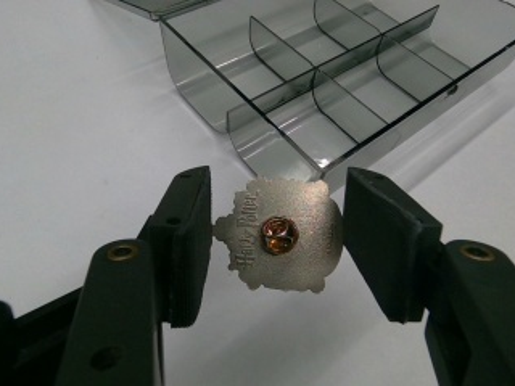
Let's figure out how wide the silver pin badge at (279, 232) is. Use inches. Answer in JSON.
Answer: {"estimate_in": 1.5}
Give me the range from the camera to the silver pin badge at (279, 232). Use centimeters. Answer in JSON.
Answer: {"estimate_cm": 10.1}
